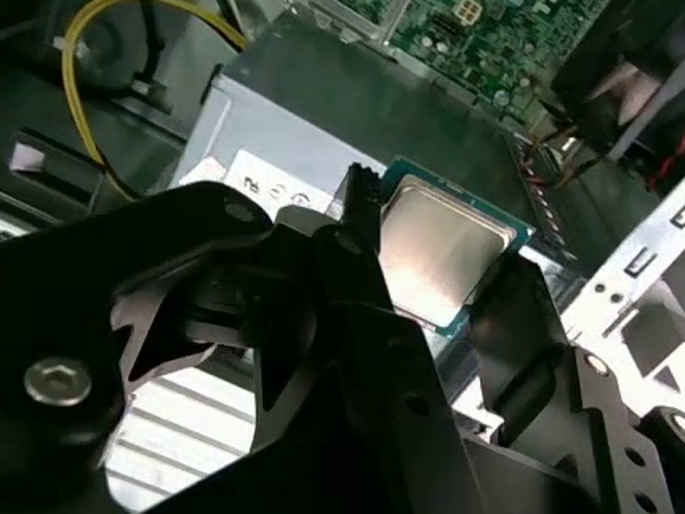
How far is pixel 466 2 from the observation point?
30.8 centimetres

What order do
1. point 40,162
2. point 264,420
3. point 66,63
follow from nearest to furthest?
point 264,420, point 40,162, point 66,63

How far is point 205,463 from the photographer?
1.426 ft

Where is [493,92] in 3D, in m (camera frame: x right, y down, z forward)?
(0.081, -0.087, 0.336)

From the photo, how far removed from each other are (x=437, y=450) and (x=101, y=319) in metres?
0.04

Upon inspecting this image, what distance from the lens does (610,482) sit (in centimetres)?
8.4

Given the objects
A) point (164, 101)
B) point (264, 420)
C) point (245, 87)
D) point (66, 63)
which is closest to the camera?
point (264, 420)

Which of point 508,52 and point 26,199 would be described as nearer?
point 26,199

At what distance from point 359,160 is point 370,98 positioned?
0.213ft

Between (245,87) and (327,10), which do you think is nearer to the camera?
(245,87)

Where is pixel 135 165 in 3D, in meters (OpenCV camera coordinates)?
(-0.106, -0.046, 0.335)

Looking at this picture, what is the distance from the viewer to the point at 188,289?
4.16 inches

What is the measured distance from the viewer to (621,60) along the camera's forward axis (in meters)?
0.25

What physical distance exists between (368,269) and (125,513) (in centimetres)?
5.6

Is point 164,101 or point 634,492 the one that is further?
point 164,101

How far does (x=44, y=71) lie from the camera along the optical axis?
1.161ft

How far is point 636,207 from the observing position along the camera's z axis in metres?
0.24

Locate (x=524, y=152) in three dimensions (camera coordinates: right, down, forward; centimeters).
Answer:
(9.5, -5.4, 32.8)

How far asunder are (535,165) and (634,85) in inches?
3.23

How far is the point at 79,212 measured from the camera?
0.756 feet

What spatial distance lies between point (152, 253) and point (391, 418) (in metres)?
0.04

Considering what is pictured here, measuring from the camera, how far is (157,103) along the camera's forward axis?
36.5 cm
